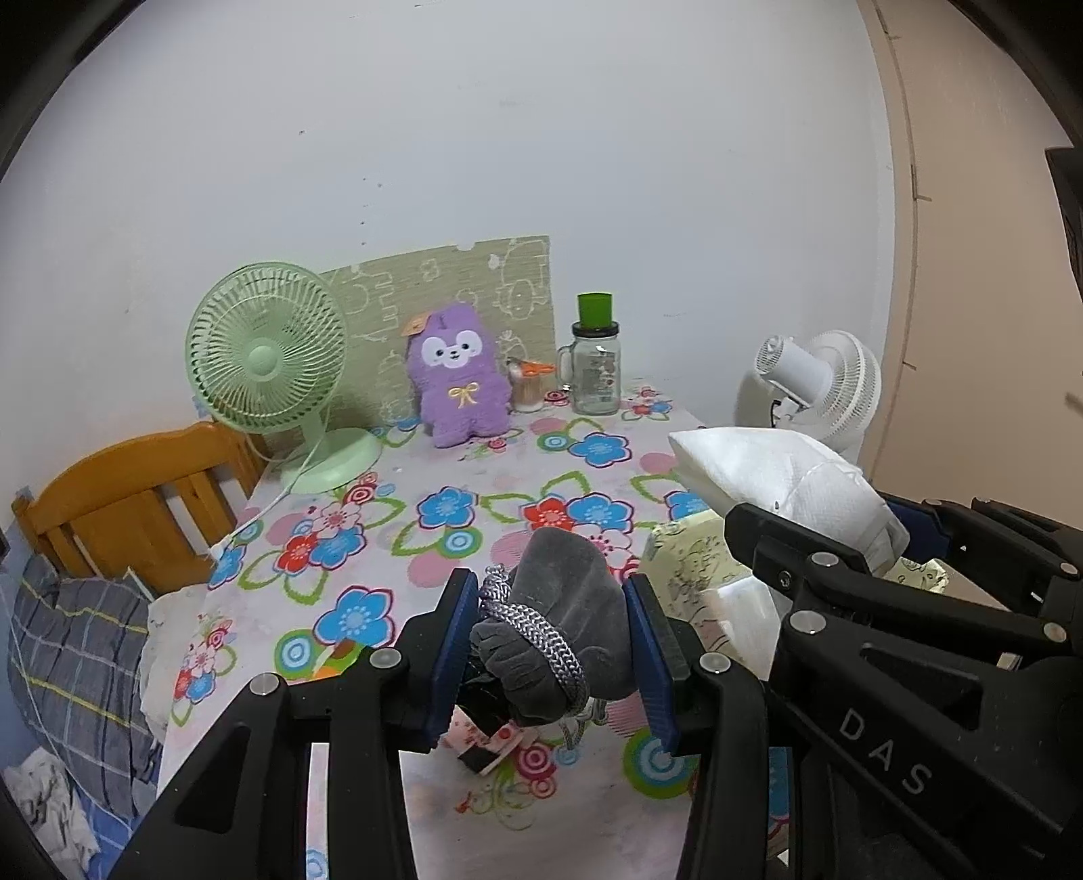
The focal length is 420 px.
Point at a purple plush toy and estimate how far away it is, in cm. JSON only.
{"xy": [461, 380], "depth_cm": 57.9}
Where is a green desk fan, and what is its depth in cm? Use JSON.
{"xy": [271, 359], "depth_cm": 38.4}
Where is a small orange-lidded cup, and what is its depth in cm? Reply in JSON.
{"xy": [532, 386], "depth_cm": 65.9}
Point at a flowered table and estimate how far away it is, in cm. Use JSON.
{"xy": [380, 542], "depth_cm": 43.1}
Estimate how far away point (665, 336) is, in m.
0.769
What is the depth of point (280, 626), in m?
0.327
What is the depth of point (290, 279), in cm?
36.7
